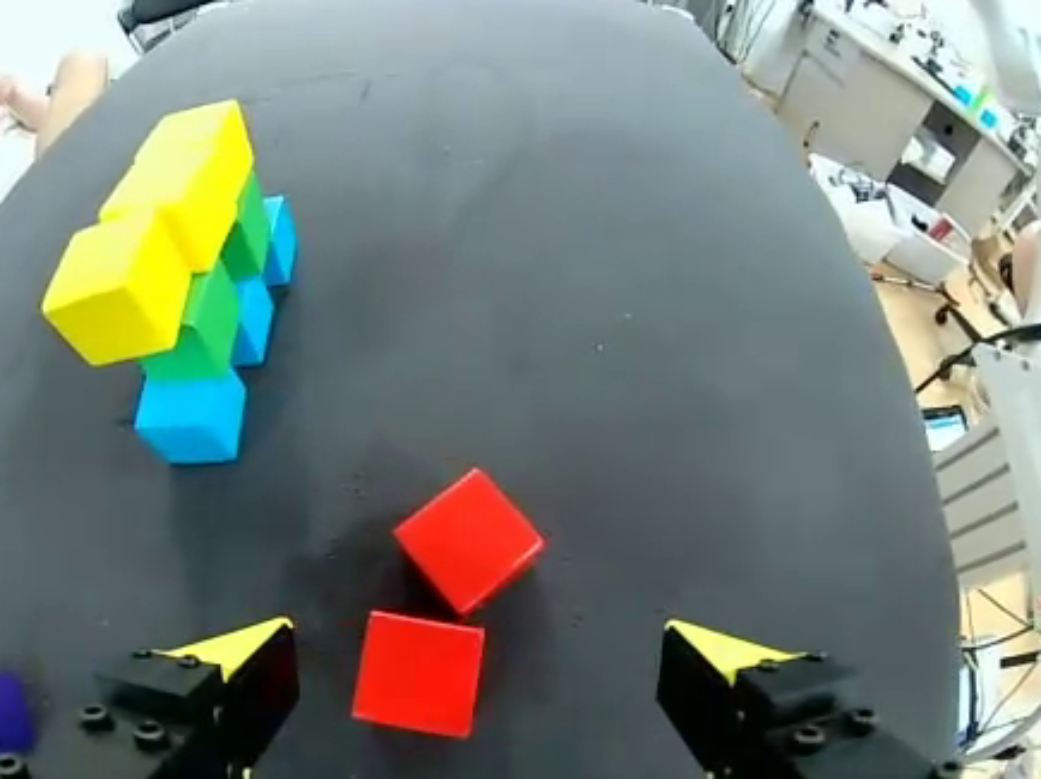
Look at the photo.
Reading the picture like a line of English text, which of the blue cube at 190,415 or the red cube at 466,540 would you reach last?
the red cube
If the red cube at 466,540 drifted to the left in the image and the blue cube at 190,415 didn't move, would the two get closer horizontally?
yes
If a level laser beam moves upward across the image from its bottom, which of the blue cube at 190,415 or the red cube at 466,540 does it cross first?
the red cube
